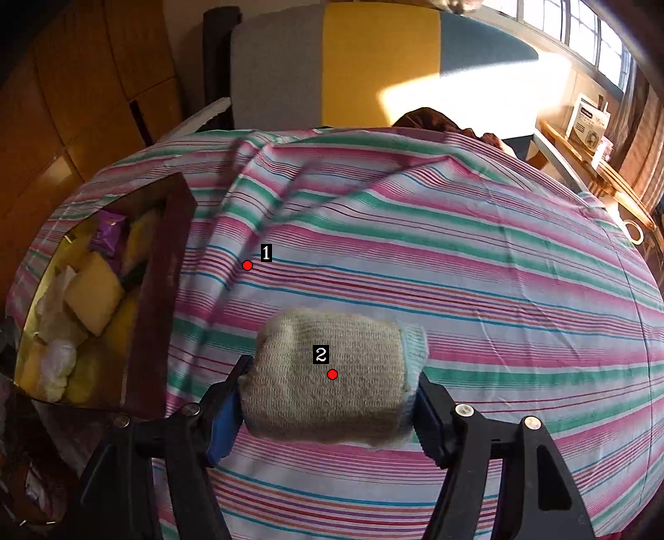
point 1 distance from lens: 22.0 cm.
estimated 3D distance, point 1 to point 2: 15.5 cm.
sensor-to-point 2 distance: 9.5 cm.
